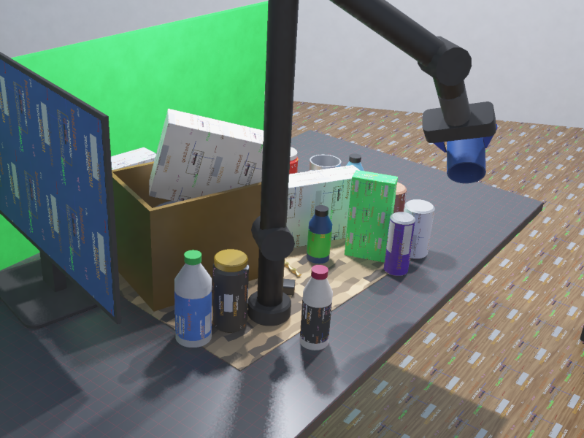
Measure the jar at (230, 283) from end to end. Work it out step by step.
Real span ~ 15.8 cm
Opposite edges: (230, 249), (230, 332)
Apparent span = 332 - 249 = 83 px
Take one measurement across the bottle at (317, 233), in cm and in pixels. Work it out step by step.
Real span ~ 4.9 cm
Opposite edges: (308, 233), (331, 235)
Apparent span = sqrt((331 - 308)**2 + (235 - 233)**2) = 23 px
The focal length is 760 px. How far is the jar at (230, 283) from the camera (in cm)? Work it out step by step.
Distance = focal length * real span / apparent span = 760 * 15.8 / 83 = 144.7 cm
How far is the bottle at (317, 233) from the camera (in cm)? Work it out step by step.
Distance = focal length * real span / apparent span = 760 * 4.9 / 23 = 161.9 cm
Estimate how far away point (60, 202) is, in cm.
131.8
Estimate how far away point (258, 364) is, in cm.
134.7
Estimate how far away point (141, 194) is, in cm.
157.0
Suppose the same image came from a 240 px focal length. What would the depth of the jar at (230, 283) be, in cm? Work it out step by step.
Distance = focal length * real span / apparent span = 240 * 15.8 / 83 = 45.7 cm
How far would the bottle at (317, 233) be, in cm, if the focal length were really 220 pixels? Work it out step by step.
Distance = focal length * real span / apparent span = 220 * 4.9 / 23 = 46.9 cm
